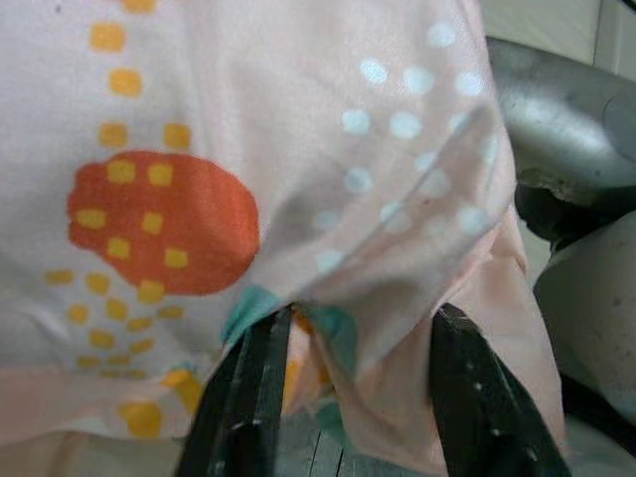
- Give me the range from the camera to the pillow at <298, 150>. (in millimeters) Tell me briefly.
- I'd say 75 millimeters.
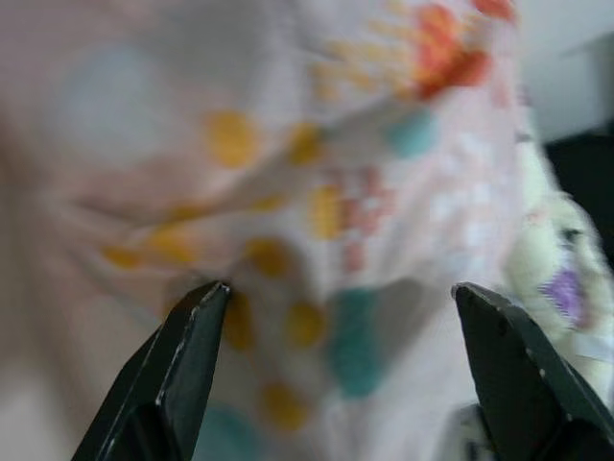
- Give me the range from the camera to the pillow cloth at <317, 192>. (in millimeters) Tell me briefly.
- I'd say 99 millimeters.
